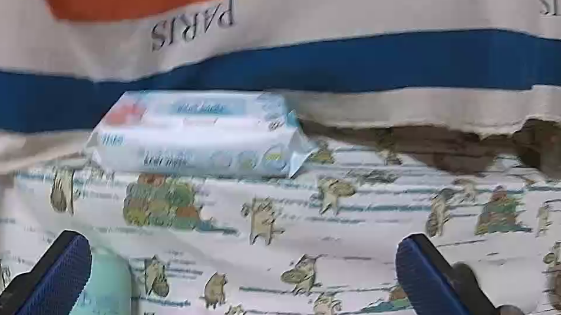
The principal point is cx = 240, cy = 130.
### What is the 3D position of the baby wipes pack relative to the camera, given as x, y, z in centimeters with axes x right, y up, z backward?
(-6.7, -0.3, -33.3)

